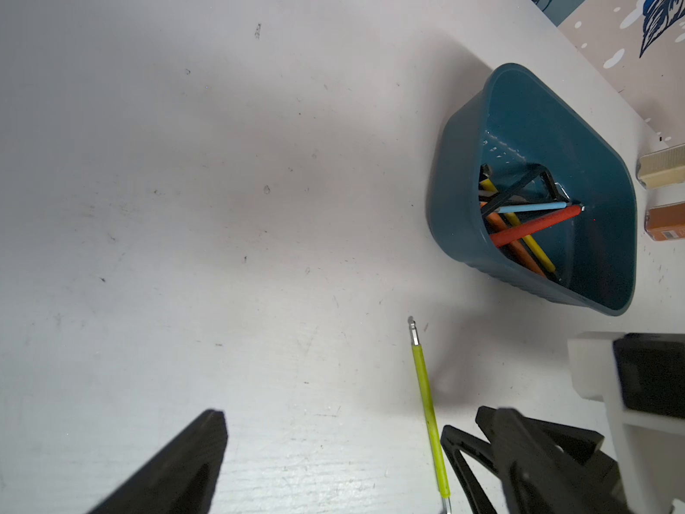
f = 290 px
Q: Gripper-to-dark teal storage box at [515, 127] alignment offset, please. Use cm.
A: Right: 15.3 centimetres, up: 6.2 centimetres.
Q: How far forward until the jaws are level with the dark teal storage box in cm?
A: Approximately 25.0 centimetres.
